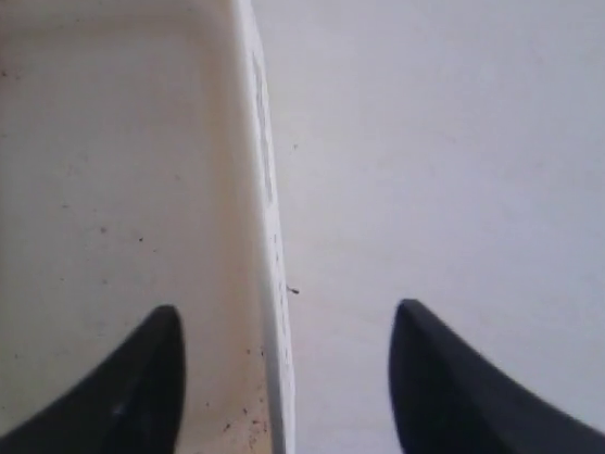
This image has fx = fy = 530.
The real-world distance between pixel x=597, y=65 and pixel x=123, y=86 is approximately 198 mm.
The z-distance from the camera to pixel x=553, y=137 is 225 mm.
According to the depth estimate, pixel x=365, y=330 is 235 mm from the camera.
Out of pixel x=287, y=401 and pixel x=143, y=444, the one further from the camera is pixel x=287, y=401.
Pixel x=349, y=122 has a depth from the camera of 225 mm.
